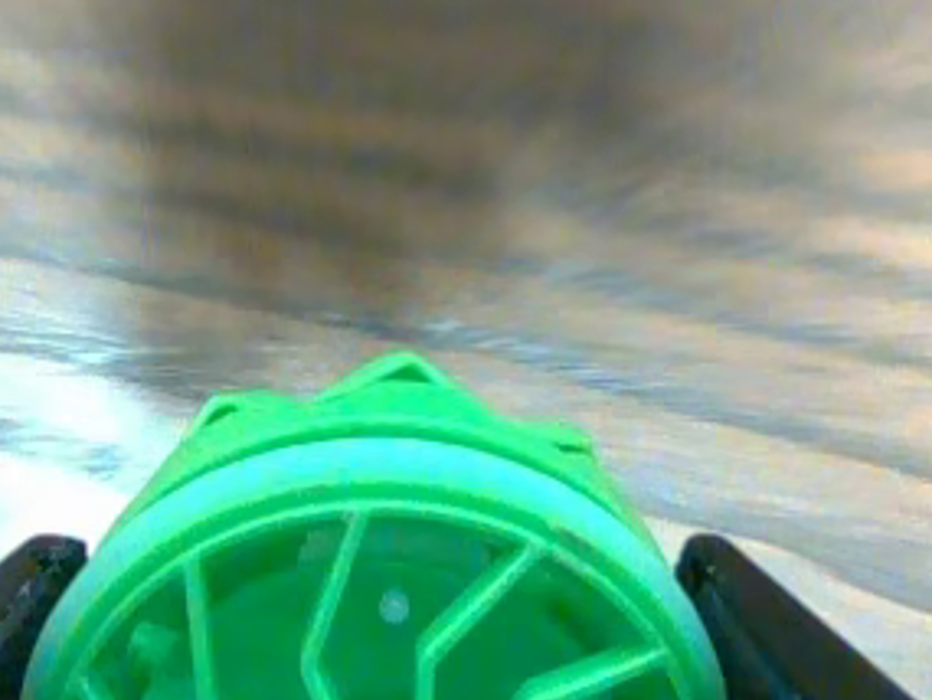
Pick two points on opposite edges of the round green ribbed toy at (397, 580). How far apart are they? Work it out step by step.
True span ≈ 4.6 cm
Opposite edges: (76, 580), (672, 580)
Span in pixels = 672 - 76 = 596 px
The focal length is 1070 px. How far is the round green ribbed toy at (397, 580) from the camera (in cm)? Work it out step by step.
Depth = focal length * true span / span in pixels = 1070 * 4.6 / 596 = 8.3 cm
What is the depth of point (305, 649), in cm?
8.2
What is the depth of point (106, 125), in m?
0.148
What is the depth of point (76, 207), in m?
0.149
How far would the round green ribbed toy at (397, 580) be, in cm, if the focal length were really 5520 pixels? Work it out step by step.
Depth = focal length * true span / span in pixels = 5520 * 4.6 / 596 = 42.6 cm
